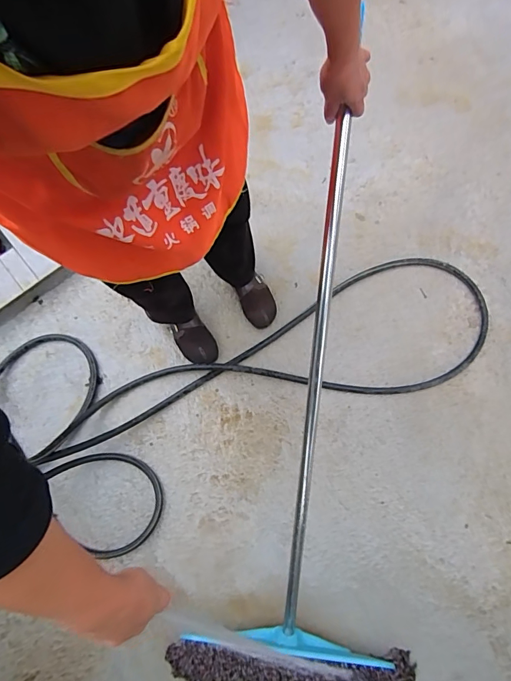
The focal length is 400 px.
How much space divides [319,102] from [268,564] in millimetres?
1351

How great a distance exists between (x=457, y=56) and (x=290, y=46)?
0.548 m

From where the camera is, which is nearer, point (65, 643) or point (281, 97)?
point (65, 643)

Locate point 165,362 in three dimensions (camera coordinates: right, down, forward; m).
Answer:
(-0.238, 0.063, 1.096)

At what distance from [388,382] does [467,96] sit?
3.210ft

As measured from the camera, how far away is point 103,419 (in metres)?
1.060

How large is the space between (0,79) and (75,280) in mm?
1067

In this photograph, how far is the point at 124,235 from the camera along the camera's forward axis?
59.5cm

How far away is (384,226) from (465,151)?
36.1 cm

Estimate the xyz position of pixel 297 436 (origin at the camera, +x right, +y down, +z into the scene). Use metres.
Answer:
(0.108, 0.250, 1.008)

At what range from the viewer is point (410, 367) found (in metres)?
1.035

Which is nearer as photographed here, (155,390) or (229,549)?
(229,549)

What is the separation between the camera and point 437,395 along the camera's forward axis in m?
1.002

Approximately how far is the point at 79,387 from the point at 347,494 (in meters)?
0.742

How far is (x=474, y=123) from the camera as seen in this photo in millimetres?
1249

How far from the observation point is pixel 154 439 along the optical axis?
1.040 m

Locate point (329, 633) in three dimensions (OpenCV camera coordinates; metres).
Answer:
(0.164, 0.653, 0.839)

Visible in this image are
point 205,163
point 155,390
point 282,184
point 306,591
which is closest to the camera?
point 205,163

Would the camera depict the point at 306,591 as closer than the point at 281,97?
Yes

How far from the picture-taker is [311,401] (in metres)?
0.727

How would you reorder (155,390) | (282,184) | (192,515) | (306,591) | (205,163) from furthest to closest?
(282,184) → (155,390) → (192,515) → (306,591) → (205,163)

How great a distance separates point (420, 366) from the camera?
1.032 meters

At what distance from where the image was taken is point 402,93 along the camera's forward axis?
129.4 cm
